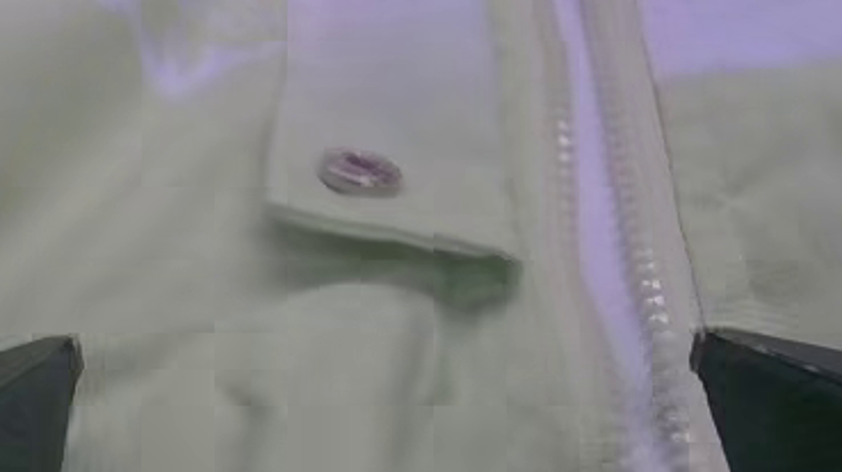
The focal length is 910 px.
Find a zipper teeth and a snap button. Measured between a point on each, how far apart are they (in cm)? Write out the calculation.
Zipper teeth: at (630, 206), depth ≈ 13.2 cm
Snap button: at (357, 169), depth ≈ 13.3 cm
Gap in the image plane ≈ 4.1 cm
Depth gap = 13.3 - 13.2 = 0.1 cm
Distance = √(gap in the image plane² + depth gap²) = √(4.1² + 0.1²) = 4.1 cm
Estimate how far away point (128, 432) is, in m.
0.111
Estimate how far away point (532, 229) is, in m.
0.129
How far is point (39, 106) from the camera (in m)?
0.130
